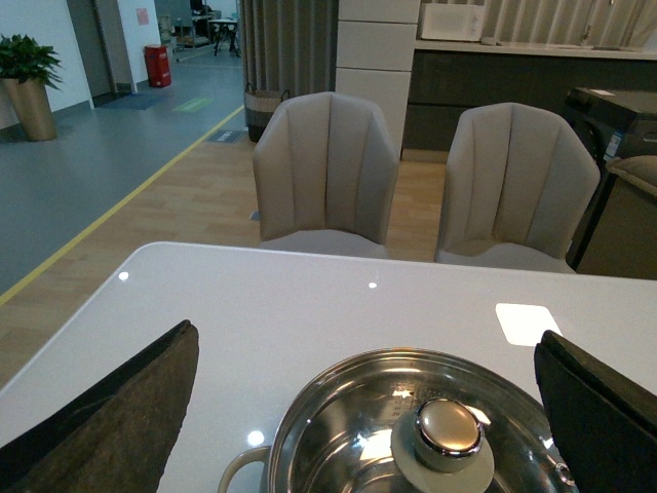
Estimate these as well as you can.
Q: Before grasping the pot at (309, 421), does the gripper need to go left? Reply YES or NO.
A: YES
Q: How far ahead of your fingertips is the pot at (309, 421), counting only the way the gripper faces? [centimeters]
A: 15 cm or so.
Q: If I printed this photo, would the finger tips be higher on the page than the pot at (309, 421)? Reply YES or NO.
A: YES.
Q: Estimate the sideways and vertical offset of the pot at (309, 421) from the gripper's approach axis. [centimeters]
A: Go 2 cm to the left and 22 cm down.
